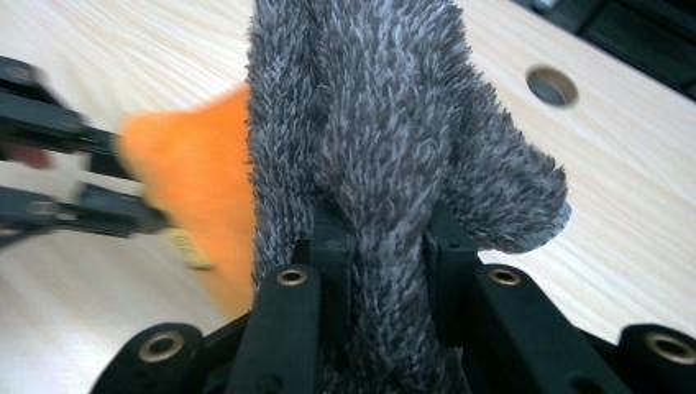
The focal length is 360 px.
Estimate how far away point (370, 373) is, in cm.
7.7
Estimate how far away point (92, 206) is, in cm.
13.0
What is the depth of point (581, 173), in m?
0.285
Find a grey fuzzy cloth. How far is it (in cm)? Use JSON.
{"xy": [383, 132], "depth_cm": 7.9}
